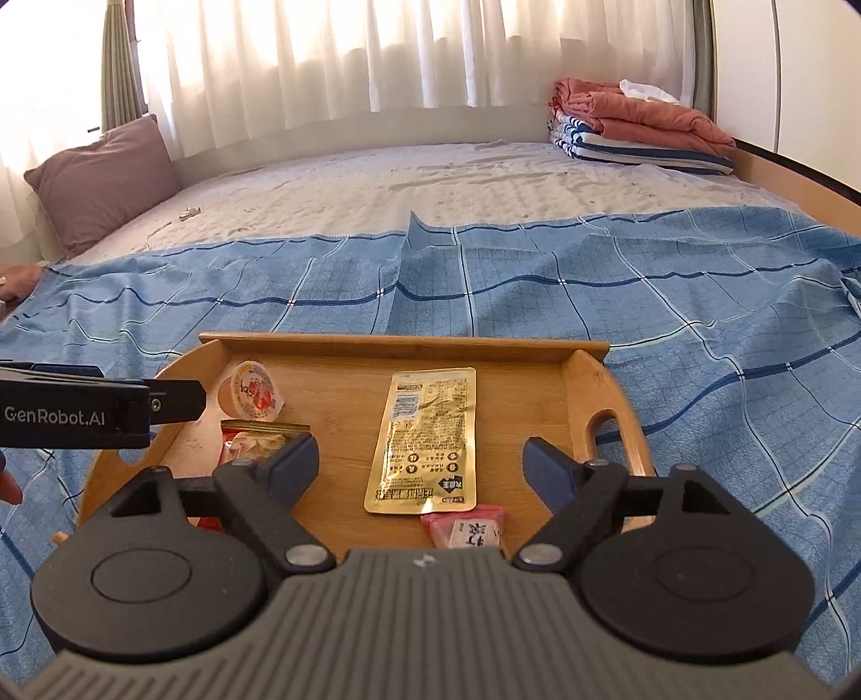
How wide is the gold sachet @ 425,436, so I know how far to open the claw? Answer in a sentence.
The gold sachet @ 425,436 is approximately 6.4 cm in width.

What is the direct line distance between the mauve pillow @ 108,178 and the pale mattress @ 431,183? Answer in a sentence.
The distance separating the mauve pillow @ 108,178 and the pale mattress @ 431,183 is roughly 117.2 cm.

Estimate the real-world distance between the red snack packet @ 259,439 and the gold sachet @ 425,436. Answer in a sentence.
The gold sachet @ 425,436 lies at a distance from the red snack packet @ 259,439 of about 10.6 cm.

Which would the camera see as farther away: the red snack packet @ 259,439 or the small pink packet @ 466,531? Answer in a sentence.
Of the red snack packet @ 259,439 and the small pink packet @ 466,531, the more distant from the viewpoint is the red snack packet.

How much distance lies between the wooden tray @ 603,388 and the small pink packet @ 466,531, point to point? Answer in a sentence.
Going straight from the wooden tray @ 603,388 to the small pink packet @ 466,531 covers 13.9 cm.

